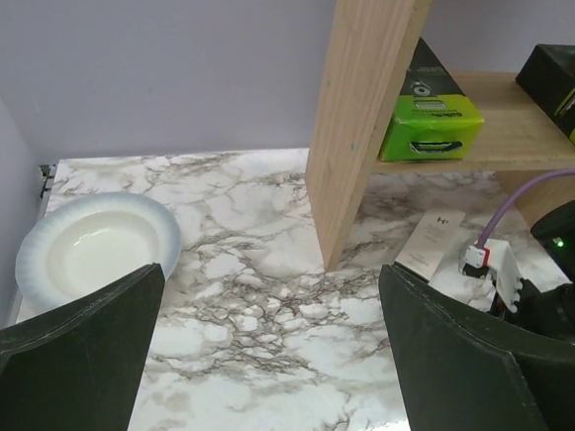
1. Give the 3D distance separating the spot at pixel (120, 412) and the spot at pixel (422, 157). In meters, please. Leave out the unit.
0.385
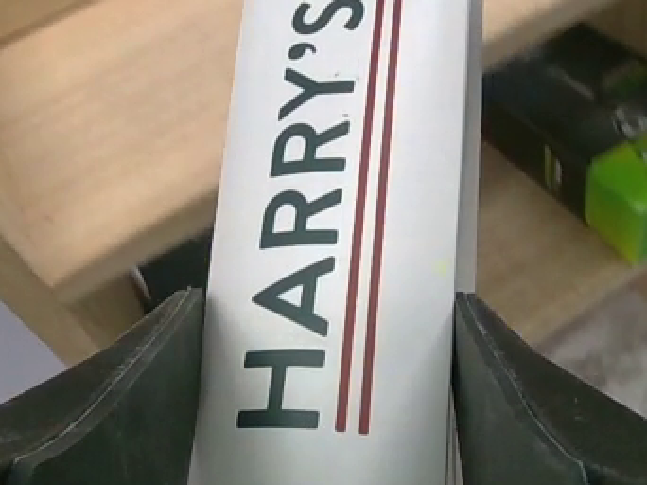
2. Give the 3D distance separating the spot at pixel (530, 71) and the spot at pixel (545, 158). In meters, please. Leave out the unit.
0.073
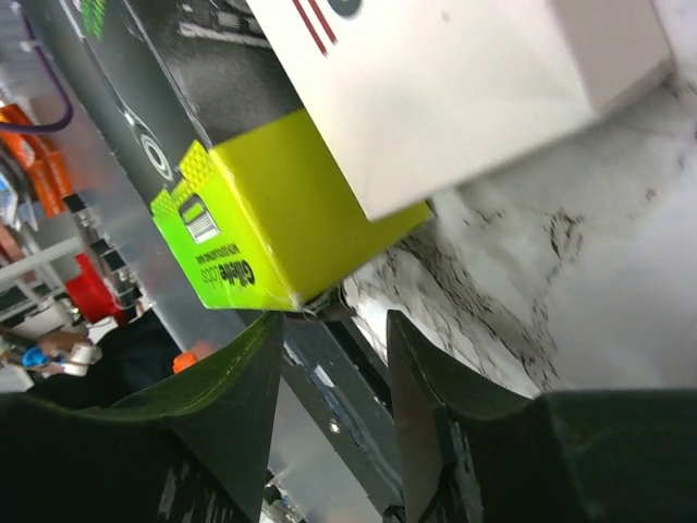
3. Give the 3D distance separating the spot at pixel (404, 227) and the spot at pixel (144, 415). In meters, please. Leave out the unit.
0.083
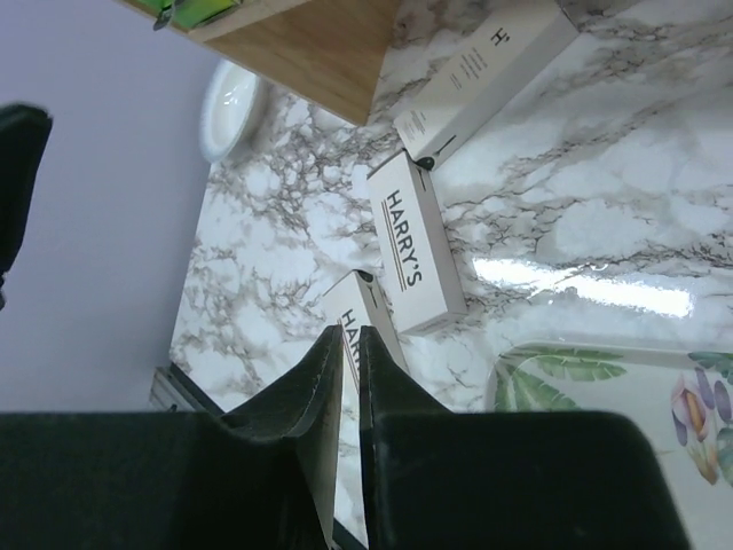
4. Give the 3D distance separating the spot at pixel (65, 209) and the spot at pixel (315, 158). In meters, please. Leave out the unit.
0.454
